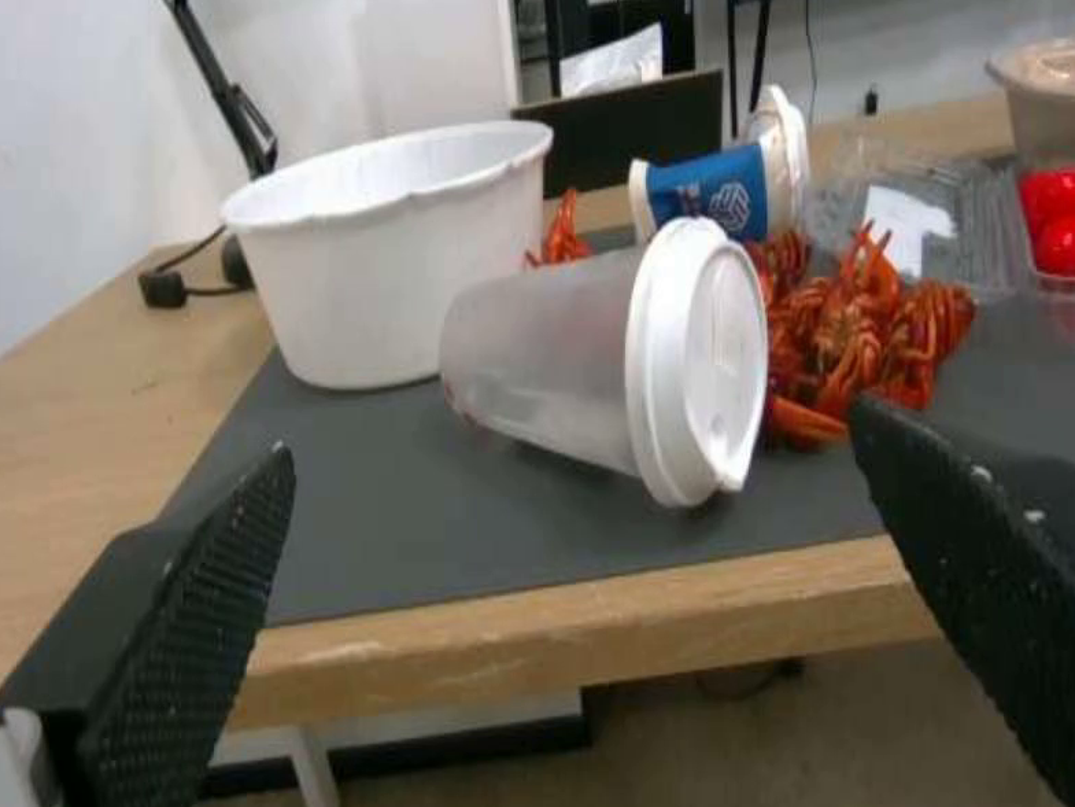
A ruler laid along the translucent white-lidded cup at column 617, row 360 would read about 5.2 in.
